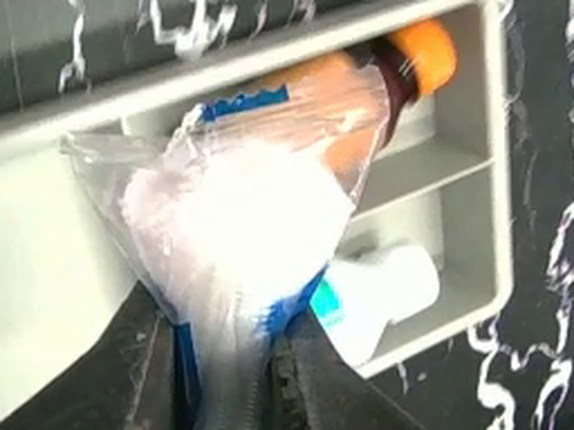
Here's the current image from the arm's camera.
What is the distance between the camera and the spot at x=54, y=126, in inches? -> 10.0 in
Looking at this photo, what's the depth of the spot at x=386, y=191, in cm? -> 33.7 cm
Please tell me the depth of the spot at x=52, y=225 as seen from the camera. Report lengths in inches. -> 11.8 in
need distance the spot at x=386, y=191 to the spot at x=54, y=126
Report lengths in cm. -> 13.5 cm
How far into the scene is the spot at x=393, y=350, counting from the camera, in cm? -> 35.9 cm
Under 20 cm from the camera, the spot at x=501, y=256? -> no
